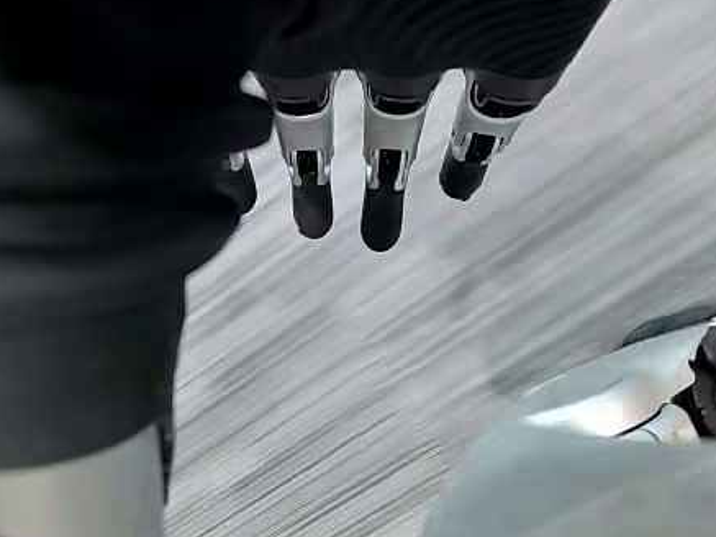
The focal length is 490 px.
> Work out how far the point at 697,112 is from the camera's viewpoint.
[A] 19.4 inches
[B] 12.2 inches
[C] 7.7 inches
[A] 19.4 inches
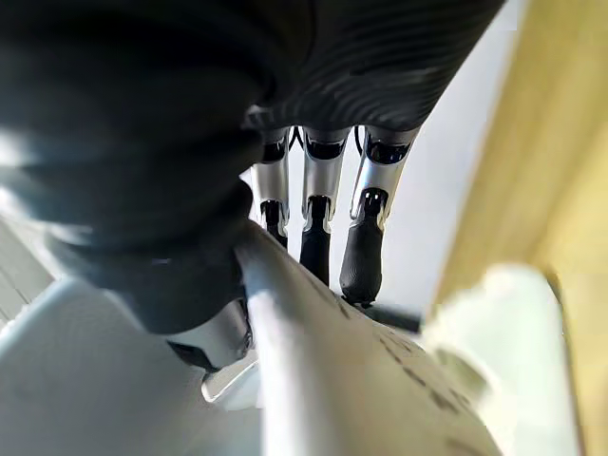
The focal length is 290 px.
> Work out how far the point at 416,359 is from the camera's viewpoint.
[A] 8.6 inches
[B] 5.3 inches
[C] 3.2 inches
[C] 3.2 inches
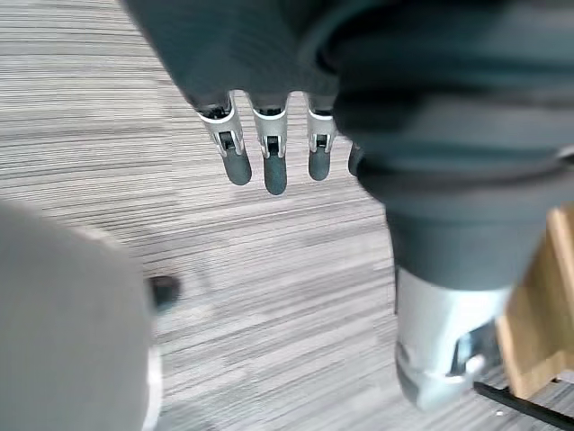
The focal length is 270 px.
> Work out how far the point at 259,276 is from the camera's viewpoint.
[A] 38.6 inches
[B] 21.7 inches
[B] 21.7 inches
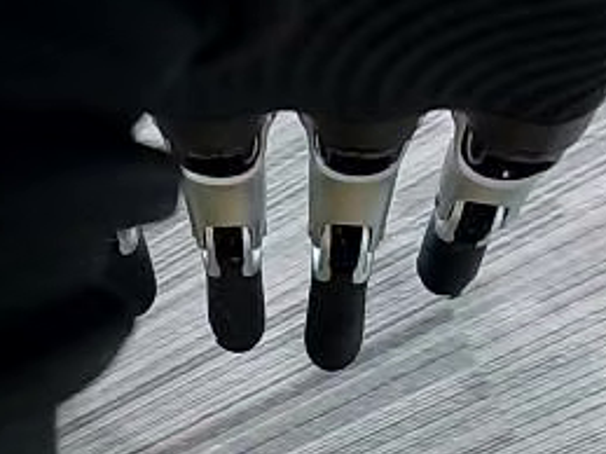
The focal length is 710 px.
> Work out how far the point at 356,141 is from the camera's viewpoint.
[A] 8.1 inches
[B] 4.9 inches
[B] 4.9 inches
